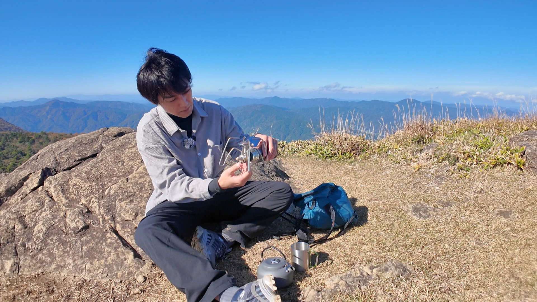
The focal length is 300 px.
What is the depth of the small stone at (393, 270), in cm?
234.2
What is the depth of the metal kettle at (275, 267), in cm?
227.7
